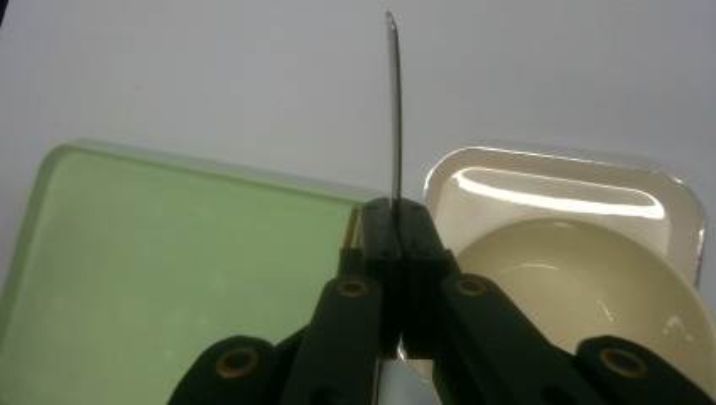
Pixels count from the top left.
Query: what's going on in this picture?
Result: a black gripper is holding a thin metal utensil upright over a white surface, with a light green tray on the left and a cream bowl on a shiny square dish on the right.
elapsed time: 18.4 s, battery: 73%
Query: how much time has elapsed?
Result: 18.4 s
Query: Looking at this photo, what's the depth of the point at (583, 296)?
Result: 21.7 cm
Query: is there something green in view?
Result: yes, there is
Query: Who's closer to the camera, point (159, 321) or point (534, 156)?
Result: point (534, 156)
